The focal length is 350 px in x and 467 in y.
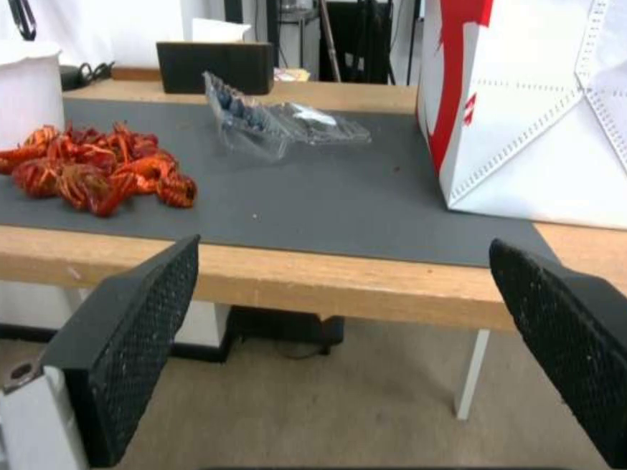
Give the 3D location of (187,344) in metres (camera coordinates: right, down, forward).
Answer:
(-0.470, 0.308, 1.308)

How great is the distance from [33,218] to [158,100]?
1.312 feet

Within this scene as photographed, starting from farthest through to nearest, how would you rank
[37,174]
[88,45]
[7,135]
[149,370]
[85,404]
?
[88,45]
[7,135]
[37,174]
[149,370]
[85,404]

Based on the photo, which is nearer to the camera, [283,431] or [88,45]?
[88,45]

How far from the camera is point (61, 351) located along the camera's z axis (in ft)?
0.234

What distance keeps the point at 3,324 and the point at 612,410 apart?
189.2 cm

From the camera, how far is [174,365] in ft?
4.346

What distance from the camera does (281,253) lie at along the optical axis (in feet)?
0.960

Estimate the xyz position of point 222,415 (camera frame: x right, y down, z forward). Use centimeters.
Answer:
(-31.3, 46.6, 119.8)

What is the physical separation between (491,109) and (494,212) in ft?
0.247

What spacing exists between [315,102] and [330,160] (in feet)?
0.925

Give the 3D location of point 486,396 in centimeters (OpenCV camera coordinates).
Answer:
(62.3, 43.7, 125.3)

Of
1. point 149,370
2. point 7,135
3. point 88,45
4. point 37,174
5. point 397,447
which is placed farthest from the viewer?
point 397,447

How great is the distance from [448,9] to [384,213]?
0.537ft

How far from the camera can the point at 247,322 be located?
139.3 centimetres

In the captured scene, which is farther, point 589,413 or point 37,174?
point 37,174

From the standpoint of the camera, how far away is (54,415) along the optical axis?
62mm

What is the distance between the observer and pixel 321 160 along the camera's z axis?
0.446 m

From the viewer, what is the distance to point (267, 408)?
121.9 cm

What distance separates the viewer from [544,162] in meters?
0.306

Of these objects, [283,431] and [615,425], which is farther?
[283,431]

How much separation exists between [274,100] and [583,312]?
68.6 cm

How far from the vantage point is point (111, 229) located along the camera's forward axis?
1.045 ft
